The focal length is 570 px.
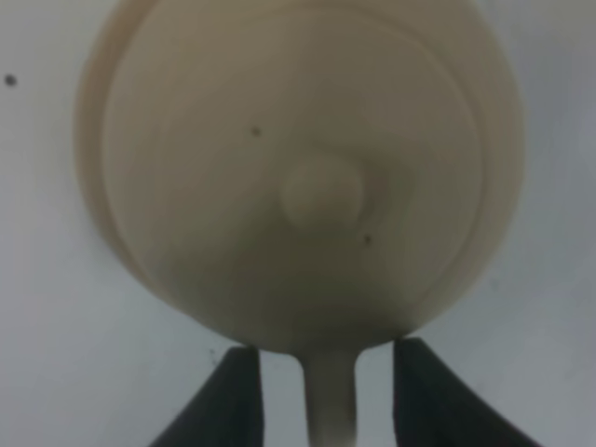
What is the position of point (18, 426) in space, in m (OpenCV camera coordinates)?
(-0.087, 0.062, 0.176)

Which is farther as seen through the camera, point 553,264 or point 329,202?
point 553,264

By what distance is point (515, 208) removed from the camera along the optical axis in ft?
0.561

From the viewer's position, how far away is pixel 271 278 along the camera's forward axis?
13.4 centimetres

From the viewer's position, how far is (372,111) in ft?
0.449

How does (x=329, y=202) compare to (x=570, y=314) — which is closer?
(x=329, y=202)

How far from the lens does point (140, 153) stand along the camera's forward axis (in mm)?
142

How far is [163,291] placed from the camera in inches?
6.35

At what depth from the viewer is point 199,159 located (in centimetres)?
13.4

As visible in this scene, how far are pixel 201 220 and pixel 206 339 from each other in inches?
2.07

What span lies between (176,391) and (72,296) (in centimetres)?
4.3

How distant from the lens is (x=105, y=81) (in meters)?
0.148

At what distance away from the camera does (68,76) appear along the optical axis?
15.4cm

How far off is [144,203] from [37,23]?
0.057 metres

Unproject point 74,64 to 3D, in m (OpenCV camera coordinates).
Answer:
(-0.061, -0.043, 0.154)

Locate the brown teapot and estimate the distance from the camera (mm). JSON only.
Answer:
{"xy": [307, 178], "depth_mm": 132}

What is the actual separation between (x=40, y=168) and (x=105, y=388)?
6.9 cm
